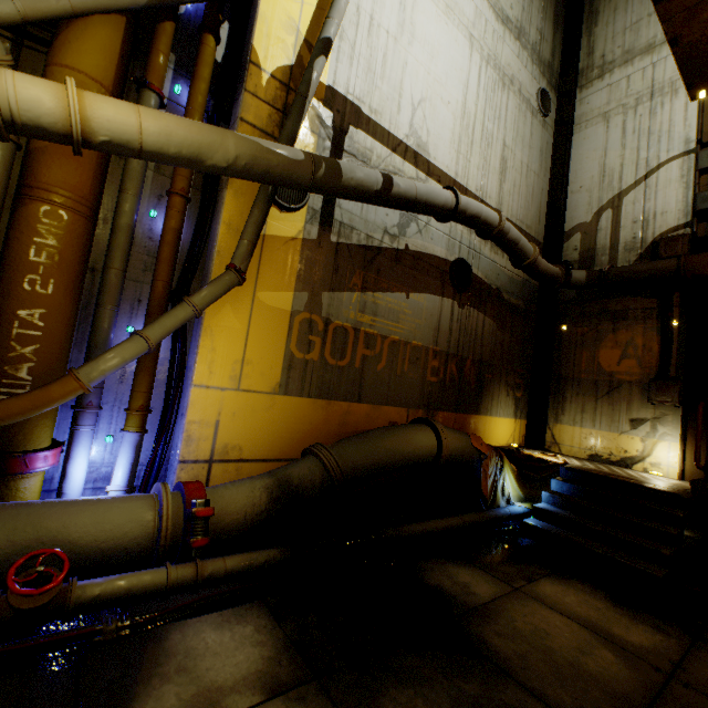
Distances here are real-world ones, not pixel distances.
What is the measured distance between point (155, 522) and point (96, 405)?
1.75 meters

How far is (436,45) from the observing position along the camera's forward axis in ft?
26.0

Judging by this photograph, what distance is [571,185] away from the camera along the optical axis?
10.8 metres

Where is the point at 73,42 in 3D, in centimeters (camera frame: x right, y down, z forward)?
(-313, -348, 396)

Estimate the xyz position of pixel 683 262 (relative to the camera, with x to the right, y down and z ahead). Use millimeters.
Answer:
(7201, -1997, 7746)

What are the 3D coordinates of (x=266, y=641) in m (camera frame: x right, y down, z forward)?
(-0.76, 2.48, 3.05)

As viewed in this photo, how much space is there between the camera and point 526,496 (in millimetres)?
7844

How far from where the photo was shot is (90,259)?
4625mm

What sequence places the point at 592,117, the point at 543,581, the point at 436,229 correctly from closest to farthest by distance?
the point at 543,581 → the point at 436,229 → the point at 592,117

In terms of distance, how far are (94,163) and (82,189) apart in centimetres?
37

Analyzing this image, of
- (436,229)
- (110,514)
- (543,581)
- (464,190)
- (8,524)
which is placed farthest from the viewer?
(464,190)

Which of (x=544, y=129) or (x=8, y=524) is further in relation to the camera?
(x=544, y=129)

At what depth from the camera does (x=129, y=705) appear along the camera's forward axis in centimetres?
233

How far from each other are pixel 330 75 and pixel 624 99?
919 centimetres

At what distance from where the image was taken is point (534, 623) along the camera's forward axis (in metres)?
3.84

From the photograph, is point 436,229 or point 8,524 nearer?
point 8,524

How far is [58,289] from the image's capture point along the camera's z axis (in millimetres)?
3920

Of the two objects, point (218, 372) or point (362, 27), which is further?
point (362, 27)

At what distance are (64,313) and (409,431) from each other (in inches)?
196

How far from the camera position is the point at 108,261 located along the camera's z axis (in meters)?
4.43

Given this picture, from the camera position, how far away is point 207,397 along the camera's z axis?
201 inches

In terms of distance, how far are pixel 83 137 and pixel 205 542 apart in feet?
13.4

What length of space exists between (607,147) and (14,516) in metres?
14.5
